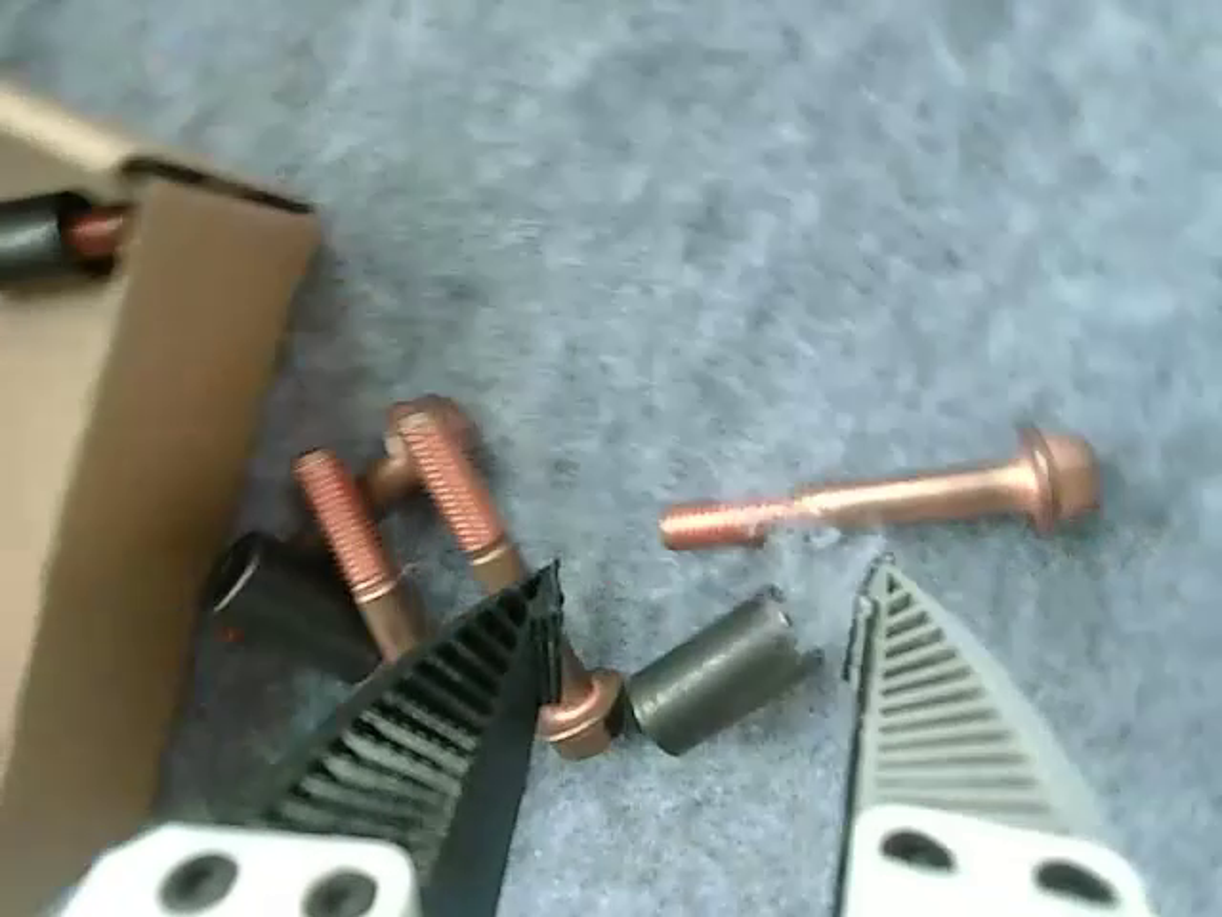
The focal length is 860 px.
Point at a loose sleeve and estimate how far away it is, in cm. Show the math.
Pixel: (724, 673)
Edges: (637, 731), (792, 627)
Size in pixels = √((792 - 637)² + (731 - 627)²) = 187 px
Physical size ≈ 3.5 cm
Depth = focal length · physical size / size in pixels = 860 · 3.5 / 187 = 16.1 cm
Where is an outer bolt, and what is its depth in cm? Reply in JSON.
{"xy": [348, 537], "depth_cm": 16.5}
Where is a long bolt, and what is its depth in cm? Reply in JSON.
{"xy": [879, 501], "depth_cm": 15.8}
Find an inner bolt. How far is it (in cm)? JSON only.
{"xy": [468, 518], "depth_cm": 15.8}
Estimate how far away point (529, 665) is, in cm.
11.4
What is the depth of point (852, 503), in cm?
16.0
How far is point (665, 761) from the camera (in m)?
0.178
